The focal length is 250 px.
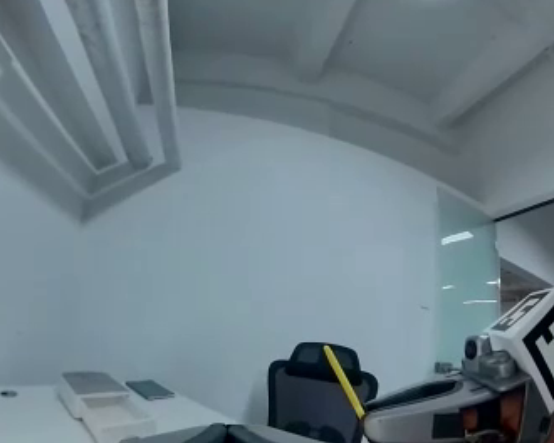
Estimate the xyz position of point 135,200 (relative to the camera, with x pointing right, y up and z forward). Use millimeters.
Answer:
(-819, 162, 1381)

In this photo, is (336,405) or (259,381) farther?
(259,381)

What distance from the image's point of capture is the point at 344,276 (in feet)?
5.174

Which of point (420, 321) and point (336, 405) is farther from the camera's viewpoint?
point (420, 321)

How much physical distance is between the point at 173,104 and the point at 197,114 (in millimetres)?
673

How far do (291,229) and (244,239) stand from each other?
0.300 m

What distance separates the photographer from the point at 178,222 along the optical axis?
55.25 inches

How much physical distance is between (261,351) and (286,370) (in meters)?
0.255

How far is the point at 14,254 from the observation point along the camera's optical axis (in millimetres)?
674

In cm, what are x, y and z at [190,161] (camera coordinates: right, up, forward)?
(-52.3, 39.1, 157.0)

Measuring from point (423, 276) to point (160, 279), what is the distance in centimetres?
179.7

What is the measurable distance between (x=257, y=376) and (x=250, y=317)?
337 millimetres

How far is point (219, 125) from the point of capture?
1733mm

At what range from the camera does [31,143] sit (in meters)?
0.771

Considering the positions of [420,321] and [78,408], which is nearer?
[78,408]

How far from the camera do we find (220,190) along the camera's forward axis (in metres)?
1.549

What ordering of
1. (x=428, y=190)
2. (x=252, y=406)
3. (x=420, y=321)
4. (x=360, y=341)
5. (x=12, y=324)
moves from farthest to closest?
(x=428, y=190) → (x=420, y=321) → (x=360, y=341) → (x=252, y=406) → (x=12, y=324)

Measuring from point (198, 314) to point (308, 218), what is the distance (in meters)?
0.887

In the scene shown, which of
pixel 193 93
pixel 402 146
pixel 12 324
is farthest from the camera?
pixel 402 146

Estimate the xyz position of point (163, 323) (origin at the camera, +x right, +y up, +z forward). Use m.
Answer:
(-0.597, -0.521, 1.170)

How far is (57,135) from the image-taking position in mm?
957

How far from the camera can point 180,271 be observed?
4.271 ft

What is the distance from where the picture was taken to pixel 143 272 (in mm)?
1240
